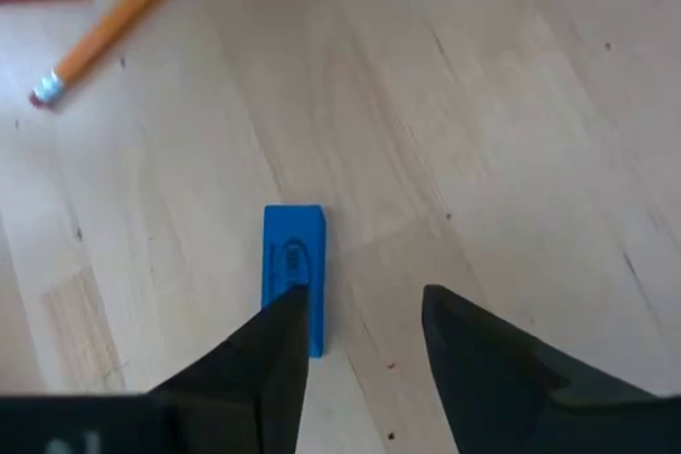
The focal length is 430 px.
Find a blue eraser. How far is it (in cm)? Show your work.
Position in the image: (293, 222)
Edges: (263, 280), (323, 281)
Span in the image = sqrt((323 - 263)^2 + (281 - 280)^2) = 60 px
Actual span ≈ 2.1 cm
Depth = focal length * actual span / span in the image = 430 * 2.1 / 60 = 15.1 cm
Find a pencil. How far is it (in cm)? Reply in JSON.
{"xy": [59, 79], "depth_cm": 19.2}
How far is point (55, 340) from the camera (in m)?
0.189
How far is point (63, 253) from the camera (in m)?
0.190
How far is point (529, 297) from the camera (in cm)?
11.9
